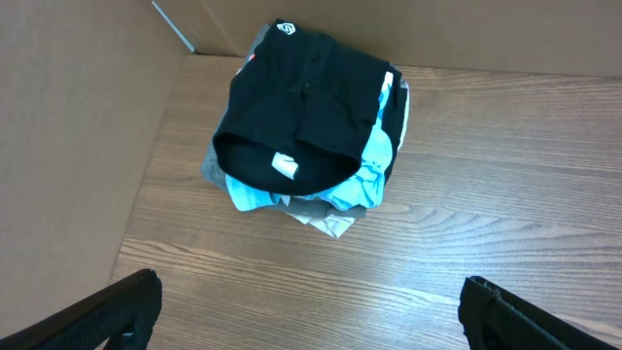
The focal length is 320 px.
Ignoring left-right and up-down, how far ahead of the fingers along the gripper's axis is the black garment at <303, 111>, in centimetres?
28.1 centimetres
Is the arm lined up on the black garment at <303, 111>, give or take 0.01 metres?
no
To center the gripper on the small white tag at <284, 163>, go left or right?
left
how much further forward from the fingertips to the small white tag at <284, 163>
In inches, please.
10.1 inches
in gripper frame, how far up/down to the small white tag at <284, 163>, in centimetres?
down: 7.3 centimetres
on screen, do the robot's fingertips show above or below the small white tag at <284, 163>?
below
